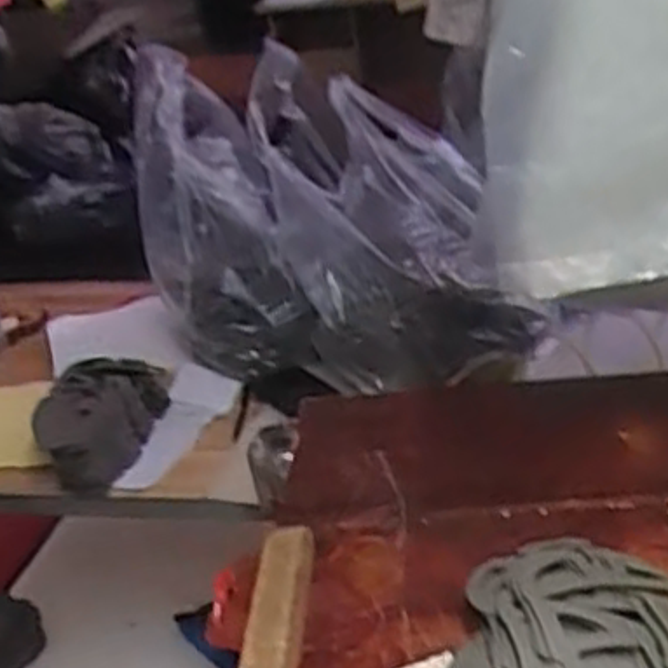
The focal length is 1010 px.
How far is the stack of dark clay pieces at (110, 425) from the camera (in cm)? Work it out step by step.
Endpoints: (33, 411), (165, 411)
Physical size ≈ 16.5 cm
Size in pixels = 165 - 33 = 132 px
Distance = focal length × physical size / size in pixels = 1010 × 16.5 / 132 = 126.2 cm
